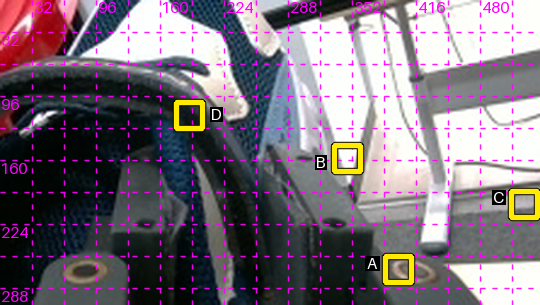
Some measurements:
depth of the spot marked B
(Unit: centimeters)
194.1 cm
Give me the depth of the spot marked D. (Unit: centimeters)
9.2 cm
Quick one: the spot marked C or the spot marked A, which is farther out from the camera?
The spot marked C
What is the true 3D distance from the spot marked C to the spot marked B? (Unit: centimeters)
54.7 cm
